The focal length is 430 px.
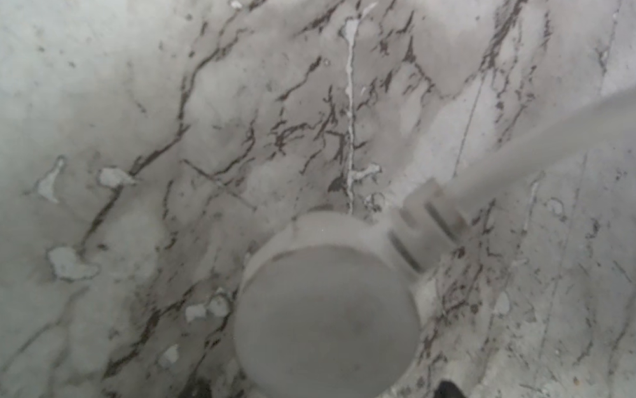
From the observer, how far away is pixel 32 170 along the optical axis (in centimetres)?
8.2

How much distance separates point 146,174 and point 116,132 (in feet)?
0.033

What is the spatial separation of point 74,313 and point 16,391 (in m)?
0.016

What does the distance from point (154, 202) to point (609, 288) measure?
0.150 m

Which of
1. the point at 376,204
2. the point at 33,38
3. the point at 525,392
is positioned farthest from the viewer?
the point at 525,392

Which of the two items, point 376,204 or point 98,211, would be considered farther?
point 376,204

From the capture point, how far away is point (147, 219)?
91 mm

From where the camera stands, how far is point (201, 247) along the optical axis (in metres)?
0.096

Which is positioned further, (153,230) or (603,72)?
(603,72)

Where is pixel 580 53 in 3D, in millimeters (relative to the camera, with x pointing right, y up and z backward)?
(87, 46, -141)

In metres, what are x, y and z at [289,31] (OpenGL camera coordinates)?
(-0.007, 0.038, -0.101)

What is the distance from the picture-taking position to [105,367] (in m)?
0.090

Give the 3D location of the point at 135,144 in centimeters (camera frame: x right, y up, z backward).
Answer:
(-3.9, 1.1, -8.9)

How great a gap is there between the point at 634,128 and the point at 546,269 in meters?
0.062

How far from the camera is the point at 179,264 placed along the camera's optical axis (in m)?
0.094

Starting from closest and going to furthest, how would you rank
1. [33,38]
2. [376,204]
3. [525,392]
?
1. [33,38]
2. [376,204]
3. [525,392]

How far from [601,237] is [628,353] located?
41 mm

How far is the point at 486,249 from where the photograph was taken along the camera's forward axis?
12.9 centimetres

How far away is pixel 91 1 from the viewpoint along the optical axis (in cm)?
8.4

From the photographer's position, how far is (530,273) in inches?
5.35

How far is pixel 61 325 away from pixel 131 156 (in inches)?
1.34

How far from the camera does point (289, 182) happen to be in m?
0.103

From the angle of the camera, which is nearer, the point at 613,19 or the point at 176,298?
the point at 176,298
